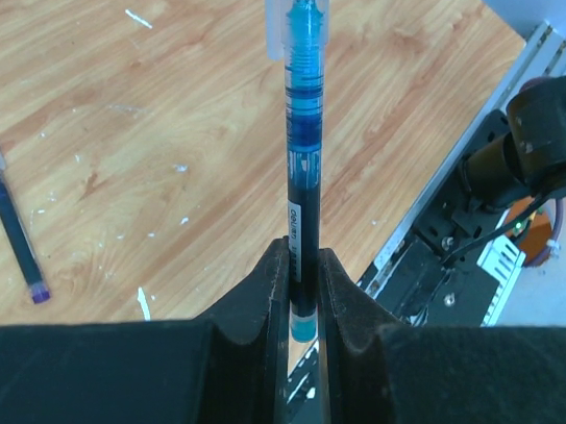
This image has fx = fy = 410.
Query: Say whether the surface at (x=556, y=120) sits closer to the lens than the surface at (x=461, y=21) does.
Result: yes
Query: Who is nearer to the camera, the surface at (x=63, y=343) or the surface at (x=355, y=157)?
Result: surface at (x=63, y=343)
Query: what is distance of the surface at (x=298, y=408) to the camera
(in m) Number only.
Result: 0.300
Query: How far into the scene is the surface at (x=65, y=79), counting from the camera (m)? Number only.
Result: 0.323
